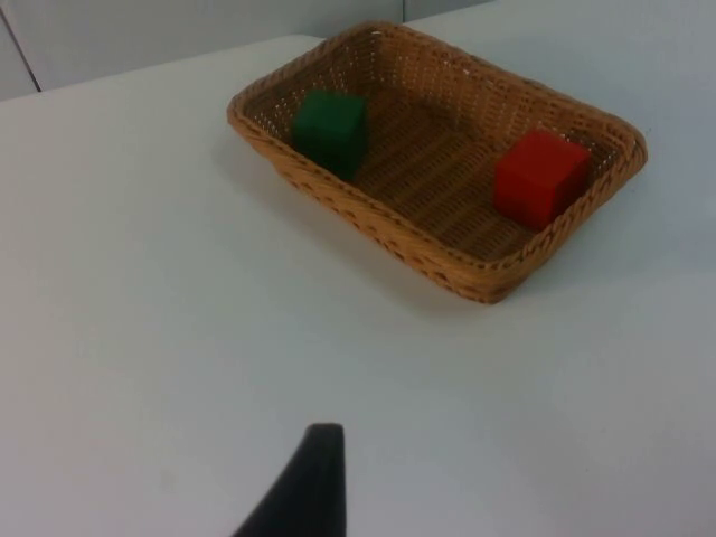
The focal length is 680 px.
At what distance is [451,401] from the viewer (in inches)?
17.58

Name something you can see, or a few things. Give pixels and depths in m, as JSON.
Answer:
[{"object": "basket", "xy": [369, 218], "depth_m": 0.476}]

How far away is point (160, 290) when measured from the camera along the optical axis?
519 mm

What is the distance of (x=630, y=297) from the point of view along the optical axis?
49.4cm

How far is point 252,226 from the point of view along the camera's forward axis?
0.56 meters

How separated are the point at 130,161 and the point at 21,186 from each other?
0.306 feet

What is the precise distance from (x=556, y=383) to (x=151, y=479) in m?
0.26

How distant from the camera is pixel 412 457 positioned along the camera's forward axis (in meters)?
0.42

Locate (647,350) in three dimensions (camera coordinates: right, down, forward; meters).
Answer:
(0.191, 0.047, 0.465)

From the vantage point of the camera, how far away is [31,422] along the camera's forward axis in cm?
45.1

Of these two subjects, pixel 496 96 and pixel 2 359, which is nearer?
pixel 2 359

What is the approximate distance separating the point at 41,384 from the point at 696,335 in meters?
0.45

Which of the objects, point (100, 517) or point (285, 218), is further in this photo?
point (285, 218)

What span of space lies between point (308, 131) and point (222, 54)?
24.5 centimetres

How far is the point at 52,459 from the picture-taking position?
0.43 metres

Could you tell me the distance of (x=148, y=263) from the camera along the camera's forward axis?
1.760 feet

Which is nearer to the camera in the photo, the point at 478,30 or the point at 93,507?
the point at 93,507

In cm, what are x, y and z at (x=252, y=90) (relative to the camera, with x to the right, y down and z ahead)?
(-9.2, -15.8, 56.9)
